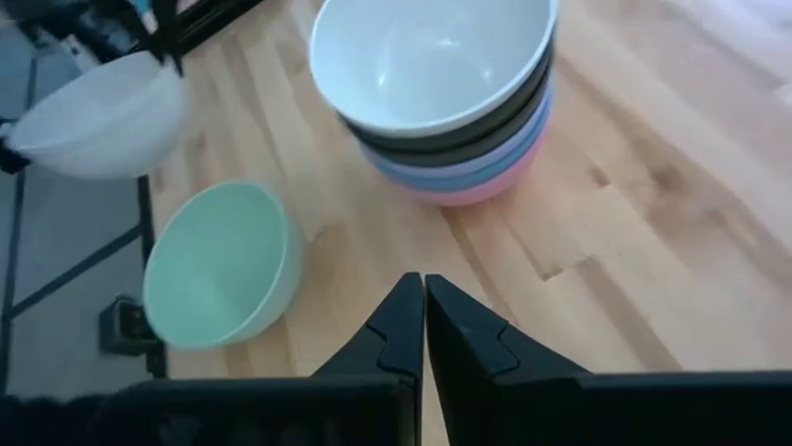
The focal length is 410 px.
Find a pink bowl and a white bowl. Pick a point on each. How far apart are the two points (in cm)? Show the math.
Pink bowl: pixel (485, 191), depth ≈ 29.0 cm
White bowl: pixel (418, 62), depth ≈ 30.3 cm
Offset in the image plane ≈ 10.8 cm
Depth offset = 30.3 - 29.0 = 1.3 cm
Total distance = √(offset in the image plane² + depth offset²) = √(10.8² + 1.3²) = 10.9 cm
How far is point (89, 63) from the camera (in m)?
0.573
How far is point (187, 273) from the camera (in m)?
0.391
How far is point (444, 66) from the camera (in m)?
0.299
